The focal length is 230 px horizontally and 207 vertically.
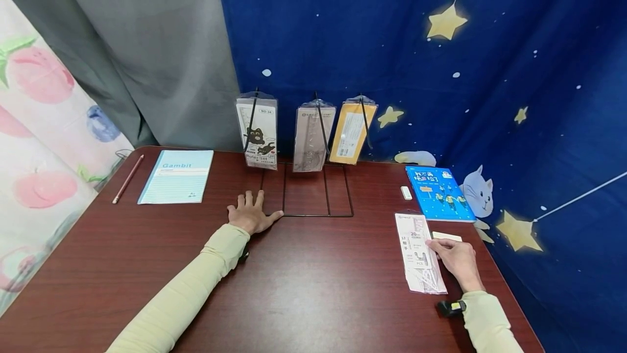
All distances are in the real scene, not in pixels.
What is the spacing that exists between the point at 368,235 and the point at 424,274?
6.02 inches

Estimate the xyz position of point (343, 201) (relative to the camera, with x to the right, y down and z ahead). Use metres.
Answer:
(0.068, 0.079, 0.658)

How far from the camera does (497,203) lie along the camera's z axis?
0.572 m

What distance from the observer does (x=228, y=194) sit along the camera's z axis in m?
0.616

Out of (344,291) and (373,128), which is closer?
(344,291)

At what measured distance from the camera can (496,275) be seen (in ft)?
1.811

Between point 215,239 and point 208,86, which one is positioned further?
point 208,86

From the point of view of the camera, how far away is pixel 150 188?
0.594 metres

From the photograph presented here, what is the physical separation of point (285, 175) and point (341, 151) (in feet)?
0.612

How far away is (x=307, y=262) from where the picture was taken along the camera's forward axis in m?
0.526

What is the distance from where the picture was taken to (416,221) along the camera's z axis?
62.9 cm

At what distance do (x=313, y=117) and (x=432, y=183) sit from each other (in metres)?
0.466

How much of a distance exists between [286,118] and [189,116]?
257mm

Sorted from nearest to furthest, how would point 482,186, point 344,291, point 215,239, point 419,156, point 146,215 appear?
point 215,239, point 344,291, point 146,215, point 482,186, point 419,156

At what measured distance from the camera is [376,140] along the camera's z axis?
69.7cm

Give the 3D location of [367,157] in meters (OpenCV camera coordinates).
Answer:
(0.163, -0.070, 0.787)

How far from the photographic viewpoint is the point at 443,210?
0.664 meters

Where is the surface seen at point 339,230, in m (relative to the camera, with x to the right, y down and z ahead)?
(0.052, 0.154, 0.593)

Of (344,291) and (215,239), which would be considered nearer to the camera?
(215,239)

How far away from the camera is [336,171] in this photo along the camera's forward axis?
73.4 cm

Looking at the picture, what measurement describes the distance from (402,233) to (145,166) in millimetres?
731

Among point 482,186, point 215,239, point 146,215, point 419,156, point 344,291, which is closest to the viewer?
point 215,239

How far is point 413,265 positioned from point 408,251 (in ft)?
0.124
